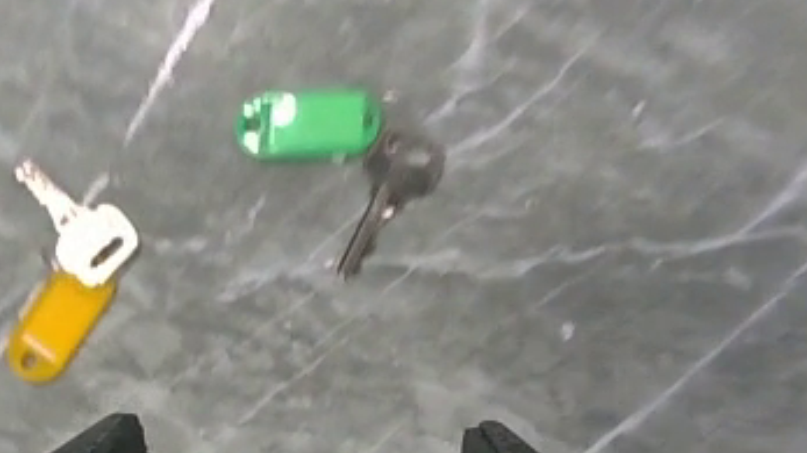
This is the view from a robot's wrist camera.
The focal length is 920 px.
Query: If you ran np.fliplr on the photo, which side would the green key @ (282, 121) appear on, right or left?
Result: Right.
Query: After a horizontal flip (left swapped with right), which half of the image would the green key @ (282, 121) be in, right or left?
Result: Right.
